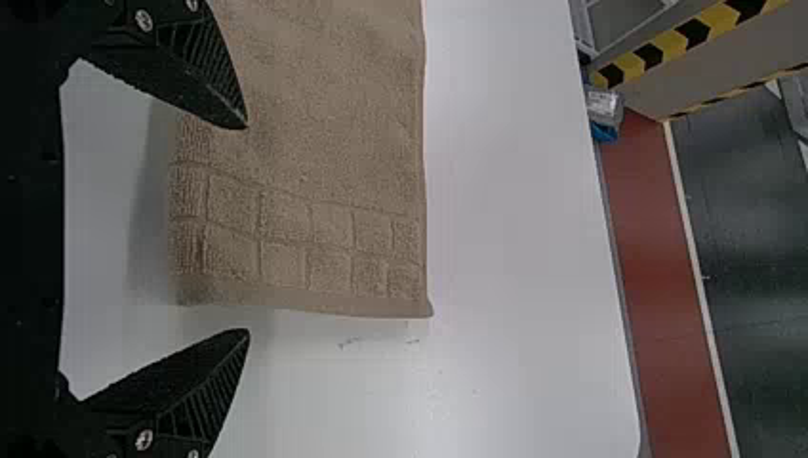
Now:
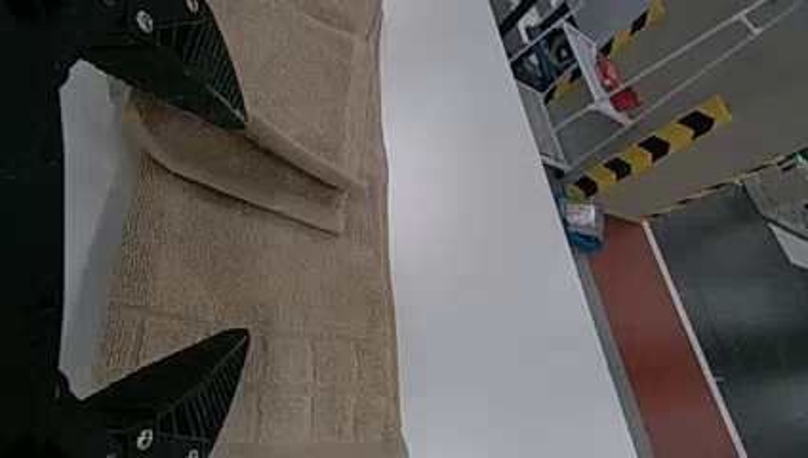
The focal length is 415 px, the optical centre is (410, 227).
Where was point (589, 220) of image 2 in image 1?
[609, 109]
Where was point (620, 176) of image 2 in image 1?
[649, 65]
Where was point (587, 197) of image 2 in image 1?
[611, 87]
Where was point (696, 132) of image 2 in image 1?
[742, 15]
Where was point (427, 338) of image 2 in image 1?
[436, 85]
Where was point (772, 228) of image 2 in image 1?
[801, 146]
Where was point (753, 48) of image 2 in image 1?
out of view
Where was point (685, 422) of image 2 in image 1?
[665, 309]
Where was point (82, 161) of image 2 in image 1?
out of view
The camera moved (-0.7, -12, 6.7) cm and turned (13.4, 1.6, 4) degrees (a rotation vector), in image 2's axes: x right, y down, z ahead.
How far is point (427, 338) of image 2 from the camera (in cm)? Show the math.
Same point in image 1: (436, 85)
Lens distortion: small
With the camera's turn undone = (436, 85) rotated by (-13.4, -1.6, -4) degrees = (417, 186)
Shift in y = 186 - 338 = -152 px
Pixels from centre = 186 - 227 = -41 px
Depth = (focal length × move down - pixels from centre × move ahead) / shift = (415 × (-12) - (-41) × 6.7) / (-152) = (-4980 - (-274.7)) / (-152) = -4705.3 / (-152) = 31.0 cm
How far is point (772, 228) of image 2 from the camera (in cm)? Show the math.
Same point in image 1: (801, 146)
Lens distortion: small
With the camera's turn undone = (801, 146) rotated by (-13.4, -1.6, -4) degrees = (768, 220)
Shift in y = 220 - 228 = -8 px, too small to triangulate
Depth by eye ≈ 534.1 cm
